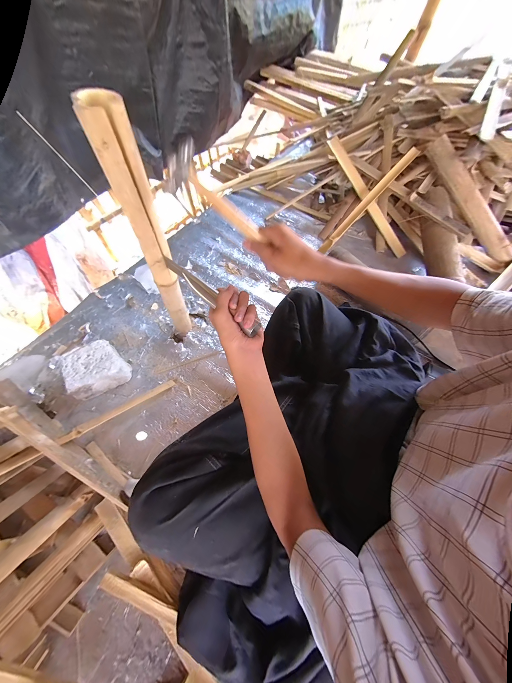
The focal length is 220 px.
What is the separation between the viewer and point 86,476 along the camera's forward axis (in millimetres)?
444

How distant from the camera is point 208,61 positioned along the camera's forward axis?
3.201 feet

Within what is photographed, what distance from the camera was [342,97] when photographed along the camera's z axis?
126.1 cm

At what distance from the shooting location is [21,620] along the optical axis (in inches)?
13.30

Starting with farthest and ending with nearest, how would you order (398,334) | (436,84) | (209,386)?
(436,84), (209,386), (398,334)

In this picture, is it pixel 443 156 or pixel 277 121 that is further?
pixel 277 121

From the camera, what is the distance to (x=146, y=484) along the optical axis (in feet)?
1.093

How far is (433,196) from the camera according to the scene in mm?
806

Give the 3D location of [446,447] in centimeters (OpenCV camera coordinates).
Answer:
(22.9, 12.7, 26.7)

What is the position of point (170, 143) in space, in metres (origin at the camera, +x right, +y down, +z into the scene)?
(-0.429, -0.992, 1.120)

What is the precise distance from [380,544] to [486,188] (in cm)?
119.4

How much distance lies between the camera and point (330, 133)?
1097 millimetres

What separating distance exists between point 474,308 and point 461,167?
0.767 meters

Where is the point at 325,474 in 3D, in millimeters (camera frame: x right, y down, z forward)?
(117, 226, 380)

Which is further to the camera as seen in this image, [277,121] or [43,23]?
[277,121]

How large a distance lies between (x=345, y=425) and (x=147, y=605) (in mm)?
452

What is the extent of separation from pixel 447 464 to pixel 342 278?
10.80 inches

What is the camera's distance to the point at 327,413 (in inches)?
17.02

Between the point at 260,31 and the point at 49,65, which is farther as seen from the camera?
the point at 260,31

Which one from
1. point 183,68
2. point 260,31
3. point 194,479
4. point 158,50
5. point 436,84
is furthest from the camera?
point 260,31

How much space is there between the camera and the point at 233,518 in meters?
0.340

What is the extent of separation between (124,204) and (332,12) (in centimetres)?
213.0

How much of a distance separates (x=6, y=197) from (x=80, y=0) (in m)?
0.597
